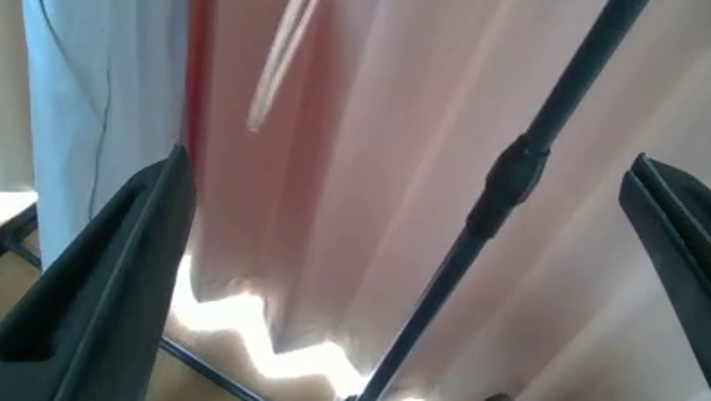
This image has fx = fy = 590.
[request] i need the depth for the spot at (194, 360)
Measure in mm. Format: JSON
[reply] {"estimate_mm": 1042}
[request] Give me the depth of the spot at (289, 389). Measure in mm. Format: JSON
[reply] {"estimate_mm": 1064}
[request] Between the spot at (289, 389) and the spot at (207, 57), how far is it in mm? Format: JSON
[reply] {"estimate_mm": 630}
